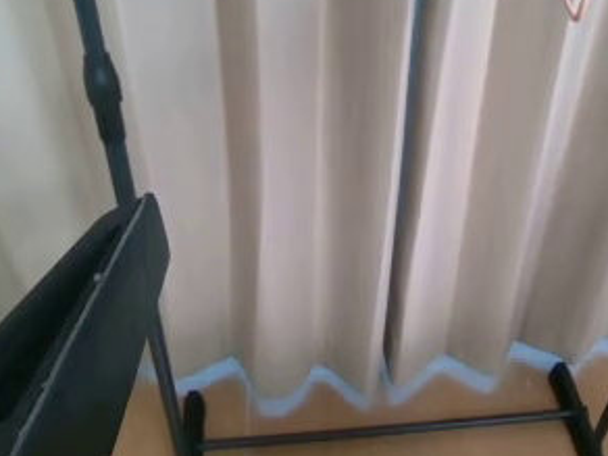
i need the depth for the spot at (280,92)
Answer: about 37.3 in
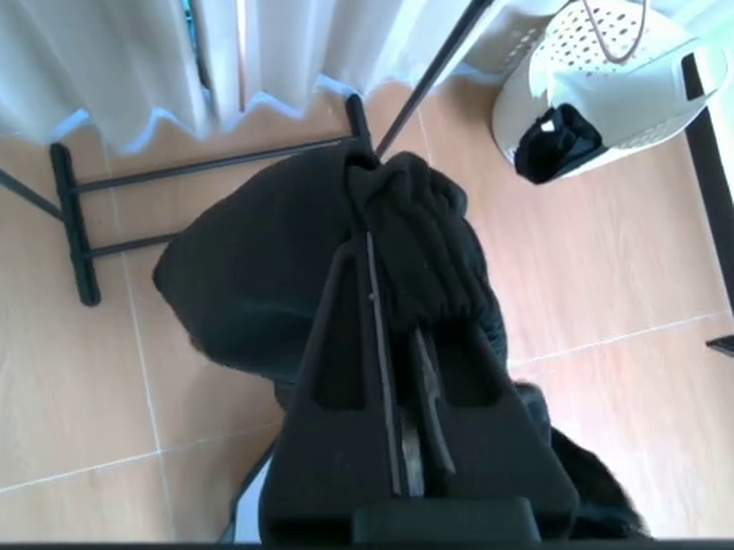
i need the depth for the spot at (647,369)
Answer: about 59.8 in
